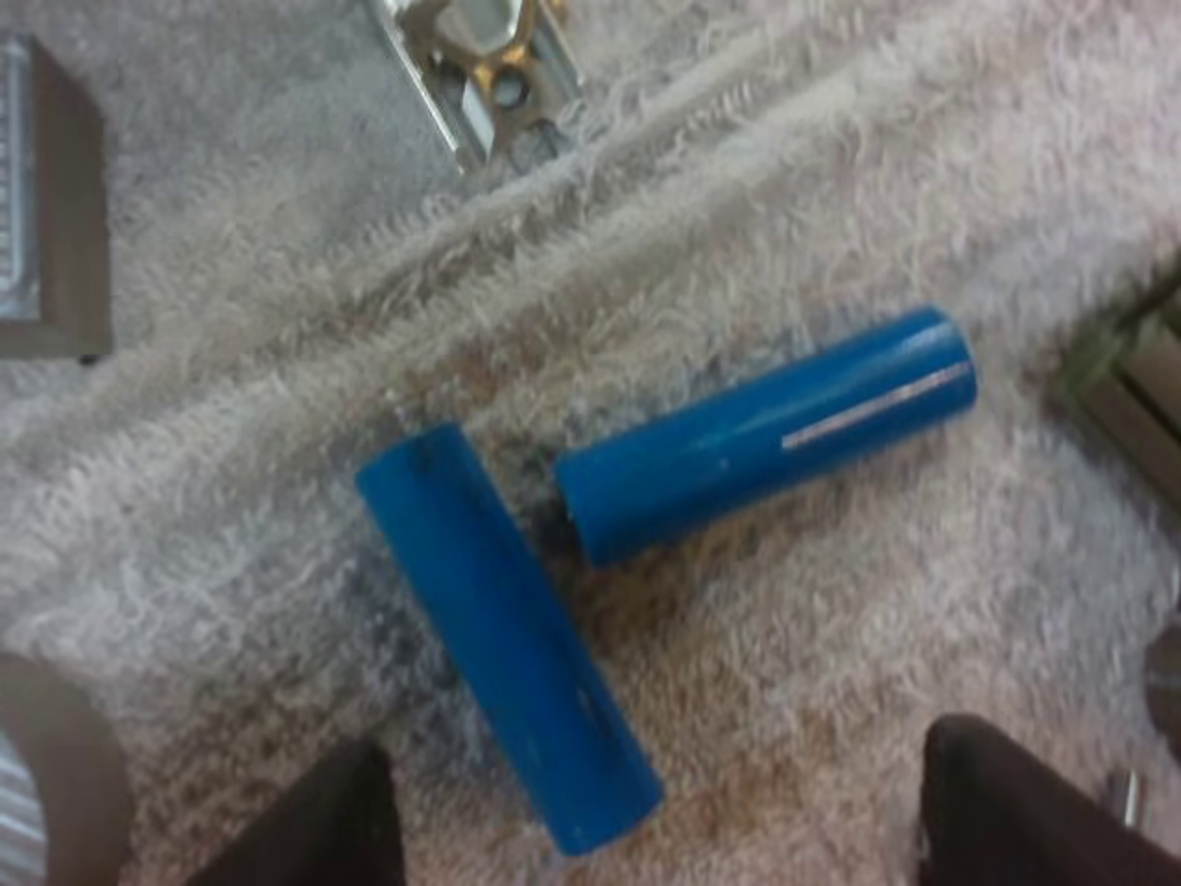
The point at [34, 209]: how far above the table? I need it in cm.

Its height is 2.8 cm.

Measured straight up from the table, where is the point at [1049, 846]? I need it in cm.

Its height is 10.3 cm.

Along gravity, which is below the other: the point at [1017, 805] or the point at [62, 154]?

The point at [62, 154] is lower.

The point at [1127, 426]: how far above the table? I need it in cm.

Its height is 1.8 cm.

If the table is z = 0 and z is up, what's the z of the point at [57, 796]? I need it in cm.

Its height is 2.4 cm.

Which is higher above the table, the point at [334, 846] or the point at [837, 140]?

The point at [334, 846] is higher.

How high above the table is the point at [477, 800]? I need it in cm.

Its height is 0.0 cm.

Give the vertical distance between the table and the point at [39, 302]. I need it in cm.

Its height is 2.7 cm.

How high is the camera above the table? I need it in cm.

It's 18.0 cm up.

